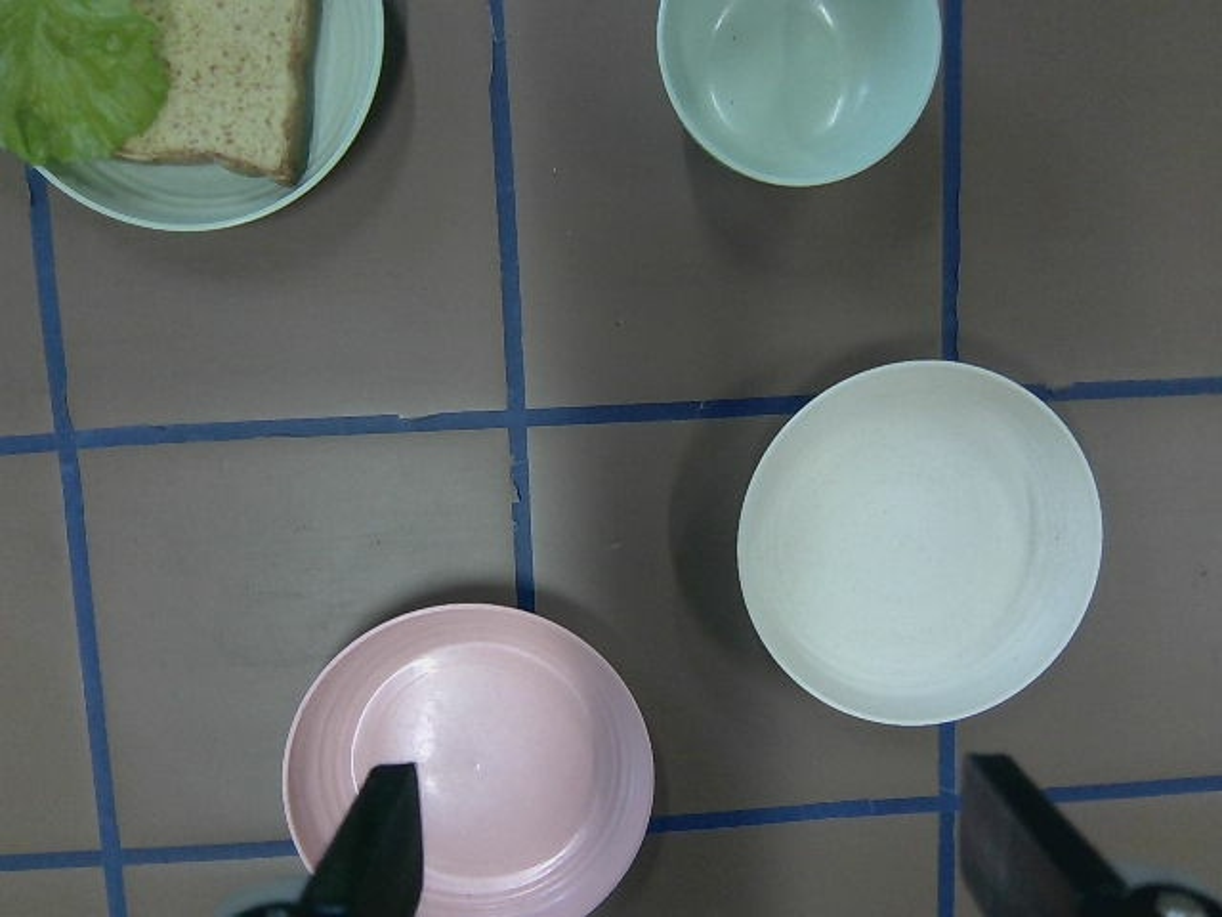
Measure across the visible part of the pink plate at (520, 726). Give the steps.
Actual size ≈ 20.6 cm
Edge pixels: (285, 760), (652, 760)
Apparent size = 652 - 285 = 367 px
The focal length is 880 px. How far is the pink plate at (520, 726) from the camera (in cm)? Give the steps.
Depth = focal length × actual size / apparent size = 880 × 20.6 / 367 = 49.4 cm
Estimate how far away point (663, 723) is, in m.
0.52
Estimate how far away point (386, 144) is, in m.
0.47
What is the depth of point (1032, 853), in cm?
12.2
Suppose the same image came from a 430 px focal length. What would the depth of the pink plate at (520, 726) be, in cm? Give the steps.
Depth = focal length × actual size / apparent size = 430 × 20.6 / 367 = 24.1 cm
